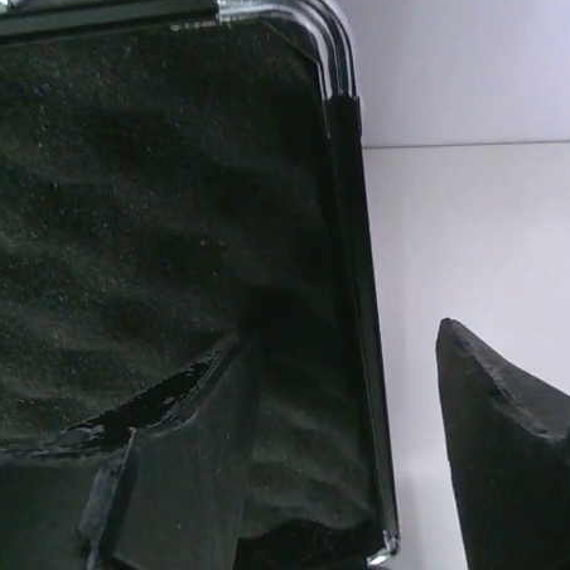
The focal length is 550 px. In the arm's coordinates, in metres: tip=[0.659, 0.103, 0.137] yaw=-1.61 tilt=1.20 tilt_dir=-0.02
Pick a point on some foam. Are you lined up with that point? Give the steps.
Foam: at (44, 192)
Spot straight below the gripper: (361, 377)
Gap right in the picture ≈ -0.066 m
Gap up in the picture ≈ 0.022 m
Picture right, in the arm's axes = (cos(yaw), sin(yaw)) = (cos(-1.61), sin(-1.61)) = (-0.039, -0.999)
Picture up, in the arm's axes = (-sin(yaw), cos(yaw)) = (0.999, -0.039)
Move = gap right × picture right + gap up × picture up = -0.066 × (-0.039, -0.999) + 0.022 × (0.999, -0.039) = (0.025, 0.065) m
Goal = tip + move = (0.659, 0.103) + (0.025, 0.065) = (0.684, 0.168) m
Length of the move = √(0.025² + 0.065²) = 0.070 m
Lined up (within 0.02 m)? 0.070 ≥ 0.02, so no
